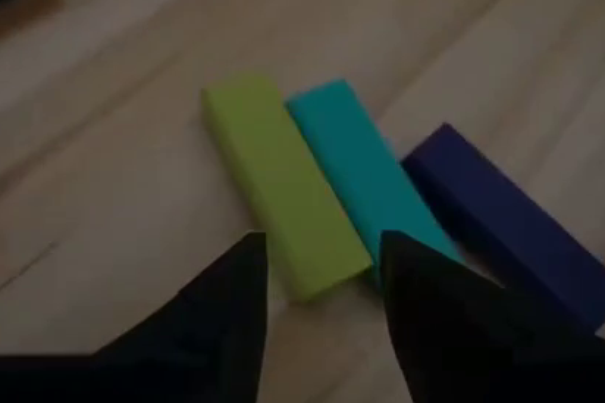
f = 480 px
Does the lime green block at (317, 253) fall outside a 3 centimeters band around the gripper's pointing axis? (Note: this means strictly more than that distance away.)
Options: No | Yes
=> No
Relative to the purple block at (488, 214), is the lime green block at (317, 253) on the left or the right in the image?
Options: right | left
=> left
